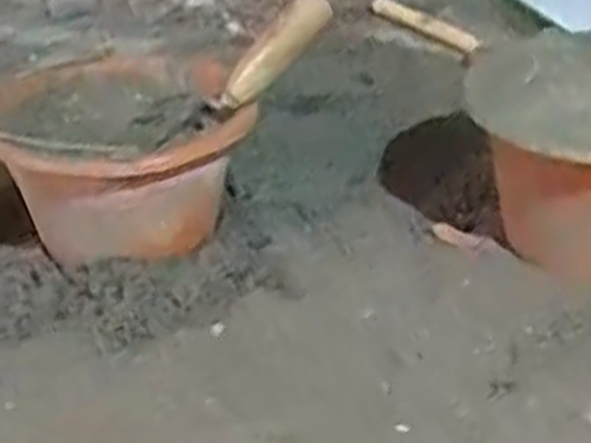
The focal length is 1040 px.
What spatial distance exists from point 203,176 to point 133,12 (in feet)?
2.780

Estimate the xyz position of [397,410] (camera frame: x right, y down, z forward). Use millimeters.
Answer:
(82, 152, 827)

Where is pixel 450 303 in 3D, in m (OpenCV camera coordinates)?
(0.141, 0.075, 0.938)

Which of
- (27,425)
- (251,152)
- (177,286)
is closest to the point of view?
(27,425)

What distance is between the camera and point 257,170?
1.154 metres

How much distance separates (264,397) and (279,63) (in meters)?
0.286

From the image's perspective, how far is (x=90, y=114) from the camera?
1028 mm

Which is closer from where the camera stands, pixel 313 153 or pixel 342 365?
pixel 342 365

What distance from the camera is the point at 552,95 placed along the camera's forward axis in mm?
1020

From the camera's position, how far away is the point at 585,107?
1003 millimetres

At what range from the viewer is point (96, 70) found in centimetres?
104.9

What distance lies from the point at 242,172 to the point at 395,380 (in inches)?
14.55

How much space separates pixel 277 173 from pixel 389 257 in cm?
20.1

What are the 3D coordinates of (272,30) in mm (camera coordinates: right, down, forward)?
(-20, -166, 904)

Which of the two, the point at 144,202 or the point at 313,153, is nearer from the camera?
the point at 144,202

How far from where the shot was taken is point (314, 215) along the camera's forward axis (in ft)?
3.529

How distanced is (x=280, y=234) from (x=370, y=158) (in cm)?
18.6

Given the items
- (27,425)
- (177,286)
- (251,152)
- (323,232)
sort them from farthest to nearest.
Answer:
(251,152), (323,232), (177,286), (27,425)

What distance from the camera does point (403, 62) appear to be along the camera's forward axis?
139.1 cm

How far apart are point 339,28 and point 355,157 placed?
431 millimetres

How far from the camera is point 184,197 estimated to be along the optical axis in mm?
928

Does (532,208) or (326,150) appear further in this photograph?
(326,150)

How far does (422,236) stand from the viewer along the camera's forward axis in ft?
3.371
